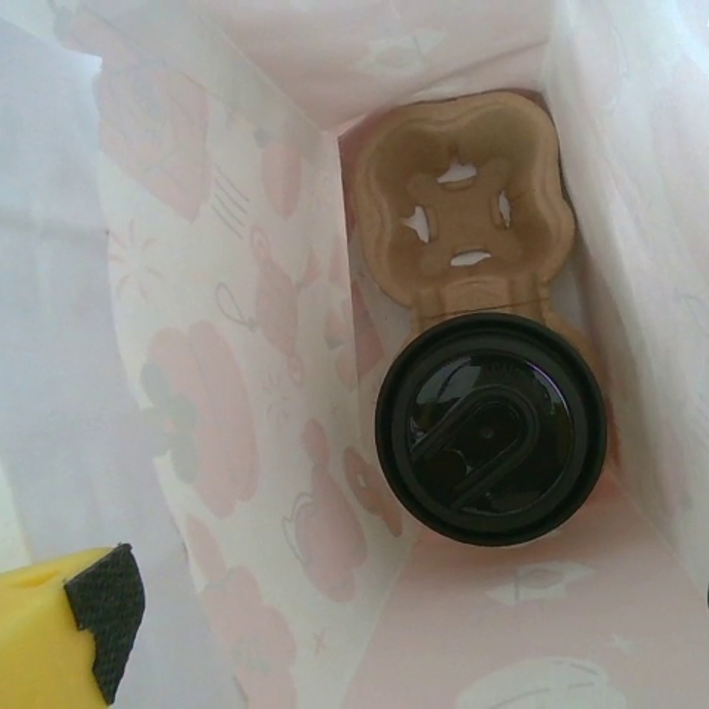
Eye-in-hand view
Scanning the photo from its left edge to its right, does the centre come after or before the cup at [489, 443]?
Before.

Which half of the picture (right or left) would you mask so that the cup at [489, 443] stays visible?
Left.

